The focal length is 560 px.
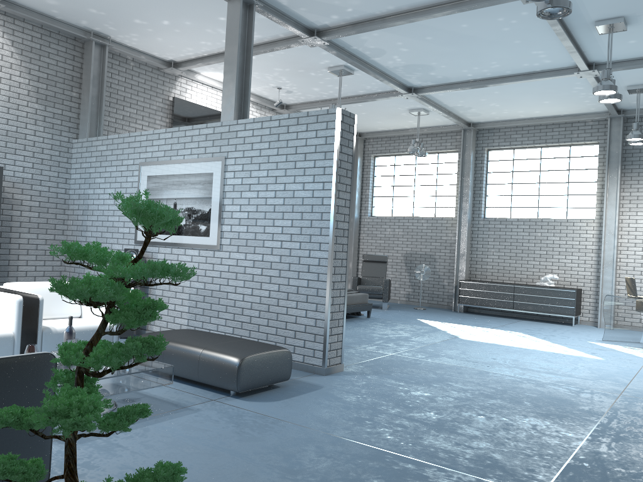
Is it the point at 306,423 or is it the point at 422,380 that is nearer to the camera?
the point at 306,423

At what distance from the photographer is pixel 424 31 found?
279 inches

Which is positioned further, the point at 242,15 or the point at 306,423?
the point at 242,15

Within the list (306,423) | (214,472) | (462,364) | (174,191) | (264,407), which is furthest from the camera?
(174,191)

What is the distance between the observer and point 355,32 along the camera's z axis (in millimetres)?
6913

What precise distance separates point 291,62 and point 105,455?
6809mm

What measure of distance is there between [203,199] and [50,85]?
317 centimetres

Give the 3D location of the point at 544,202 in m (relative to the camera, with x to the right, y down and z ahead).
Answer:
(4.52, -0.78, 11.28)

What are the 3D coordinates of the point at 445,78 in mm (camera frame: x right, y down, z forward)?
(1979, -2601, 8887)

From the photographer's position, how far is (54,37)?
7548mm

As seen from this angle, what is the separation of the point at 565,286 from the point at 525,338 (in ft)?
10.0

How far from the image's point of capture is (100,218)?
734 cm

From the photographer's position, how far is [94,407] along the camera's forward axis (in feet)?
4.95

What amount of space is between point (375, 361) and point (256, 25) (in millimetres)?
4481

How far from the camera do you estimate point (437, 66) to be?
8372mm

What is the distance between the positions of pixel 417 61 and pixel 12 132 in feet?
18.4

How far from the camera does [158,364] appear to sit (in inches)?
154

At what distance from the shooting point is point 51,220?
761cm

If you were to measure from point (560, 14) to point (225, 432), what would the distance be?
4036mm

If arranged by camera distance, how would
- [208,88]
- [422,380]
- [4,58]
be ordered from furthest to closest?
[208,88] > [4,58] > [422,380]

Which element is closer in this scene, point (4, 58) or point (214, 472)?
point (214, 472)

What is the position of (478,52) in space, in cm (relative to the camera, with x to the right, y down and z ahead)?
(216, -260, 769)

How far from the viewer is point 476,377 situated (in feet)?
17.9
